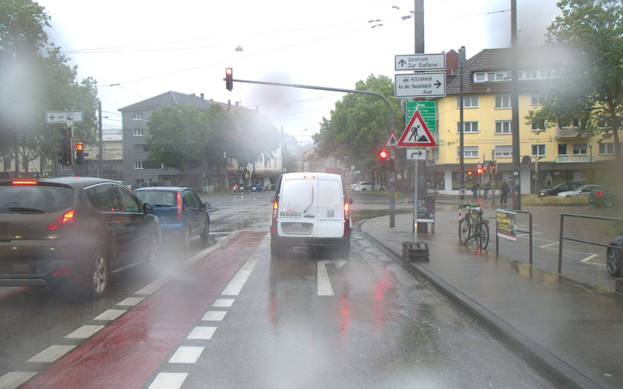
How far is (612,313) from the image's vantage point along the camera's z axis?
6370 millimetres

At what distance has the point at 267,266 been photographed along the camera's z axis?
1065 cm

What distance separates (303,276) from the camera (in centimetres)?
1128

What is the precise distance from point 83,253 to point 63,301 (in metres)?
0.59

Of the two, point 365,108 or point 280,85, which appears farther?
point 280,85

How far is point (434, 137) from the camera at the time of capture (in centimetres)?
1121

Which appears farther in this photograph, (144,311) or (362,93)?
(362,93)

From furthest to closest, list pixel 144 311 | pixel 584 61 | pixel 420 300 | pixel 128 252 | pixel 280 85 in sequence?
pixel 584 61 > pixel 280 85 > pixel 128 252 > pixel 420 300 > pixel 144 311

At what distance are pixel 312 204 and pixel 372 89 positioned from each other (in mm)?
8915

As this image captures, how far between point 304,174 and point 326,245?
4.88 ft

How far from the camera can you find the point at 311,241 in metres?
11.4

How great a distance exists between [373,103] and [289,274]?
948 centimetres

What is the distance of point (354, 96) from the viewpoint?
19.2 meters

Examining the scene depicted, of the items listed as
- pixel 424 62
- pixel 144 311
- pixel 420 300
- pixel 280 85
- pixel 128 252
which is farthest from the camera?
pixel 280 85

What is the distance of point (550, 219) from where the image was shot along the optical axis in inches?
1061

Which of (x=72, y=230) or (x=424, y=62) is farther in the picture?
(x=424, y=62)

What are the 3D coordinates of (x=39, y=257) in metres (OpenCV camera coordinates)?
(-3.28, 0.72, 6.67)

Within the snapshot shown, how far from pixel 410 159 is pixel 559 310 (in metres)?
5.13

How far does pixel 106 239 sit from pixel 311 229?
15.9ft

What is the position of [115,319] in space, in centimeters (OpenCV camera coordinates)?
(-229, 139, 646)

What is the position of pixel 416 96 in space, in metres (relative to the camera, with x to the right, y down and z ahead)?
(3.66, -3.25, 18.94)

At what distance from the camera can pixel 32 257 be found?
6390mm

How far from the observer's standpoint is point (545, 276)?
8.99m
